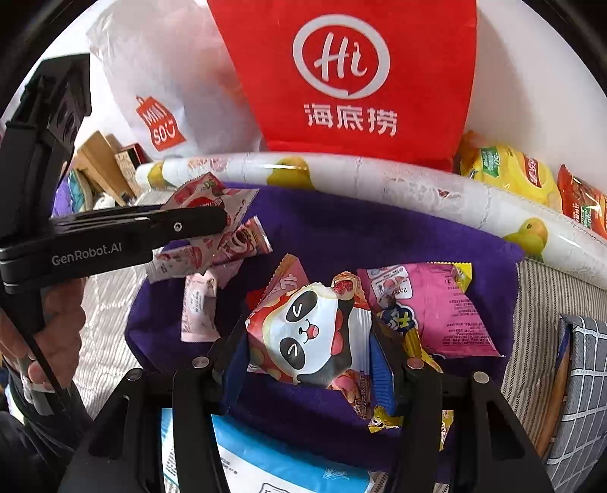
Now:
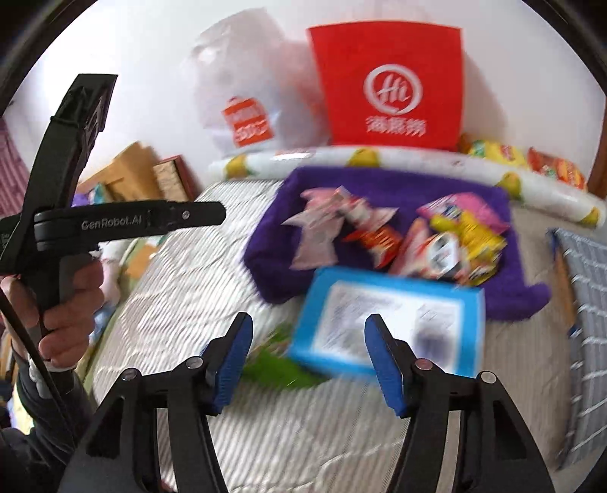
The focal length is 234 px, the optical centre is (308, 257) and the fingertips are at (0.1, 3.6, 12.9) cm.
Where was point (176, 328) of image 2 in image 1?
[97, 371]
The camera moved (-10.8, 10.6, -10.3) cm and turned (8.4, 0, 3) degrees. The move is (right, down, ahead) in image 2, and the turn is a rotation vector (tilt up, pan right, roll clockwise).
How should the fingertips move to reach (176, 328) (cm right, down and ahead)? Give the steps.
Match in image 1: (97, 371)
Lens distortion: too large to triangulate
Estimated depth ≈ 27.3 cm
Right of the camera ≈ -18.0 cm
Down from the camera ≈ 9.8 cm
Offset = (right, down, depth) − fingertips = (-18.0, 9.8, 27.3) − (0.1, 3.6, 12.9) = (-18.1, 6.2, 14.4) cm
Between the fingers? no
